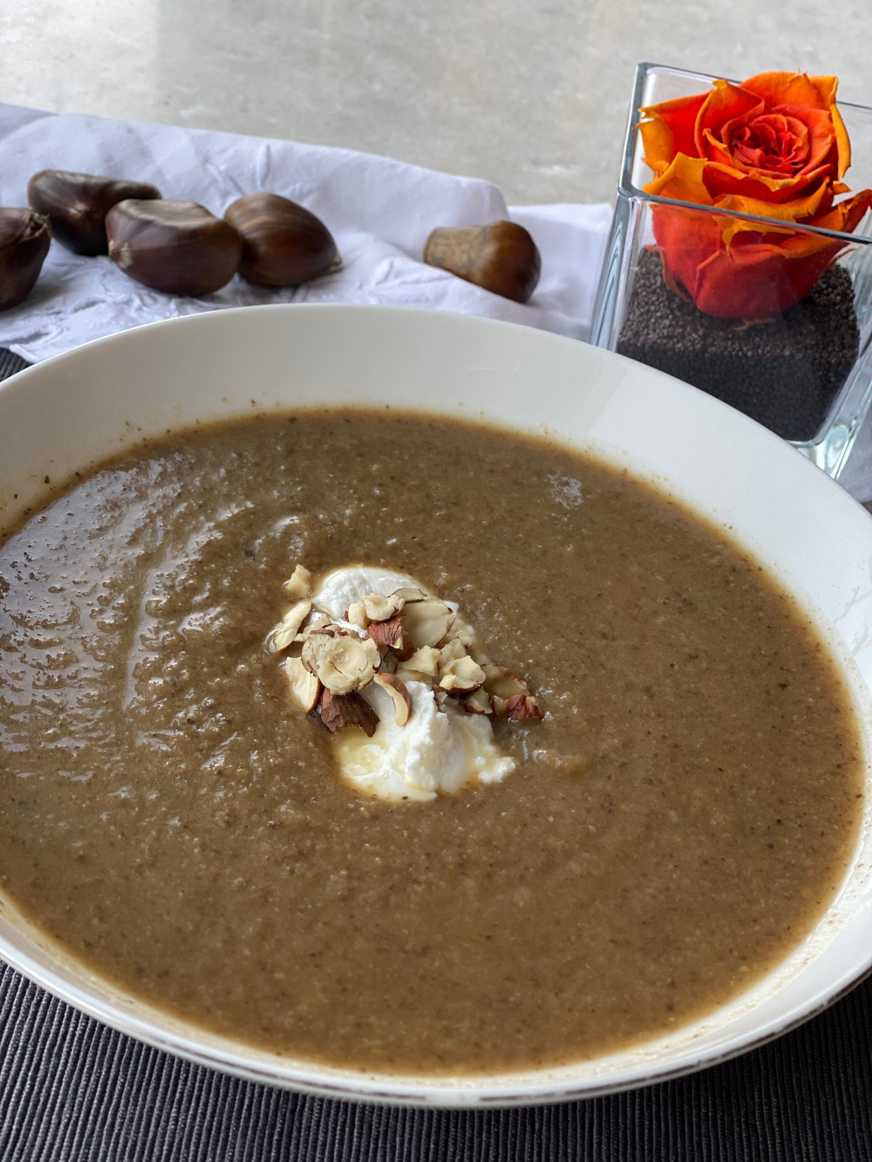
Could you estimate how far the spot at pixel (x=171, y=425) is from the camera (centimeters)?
Approximately 42 cm
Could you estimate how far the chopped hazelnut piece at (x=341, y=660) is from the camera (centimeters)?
Approximately 36 cm
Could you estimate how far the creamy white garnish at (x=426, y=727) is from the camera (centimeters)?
Approximately 36 cm
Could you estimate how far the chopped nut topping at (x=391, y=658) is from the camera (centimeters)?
Approximately 37 cm
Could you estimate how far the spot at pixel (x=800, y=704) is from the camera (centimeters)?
Approximately 38 cm
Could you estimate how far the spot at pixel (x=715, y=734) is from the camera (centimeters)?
Approximately 37 cm
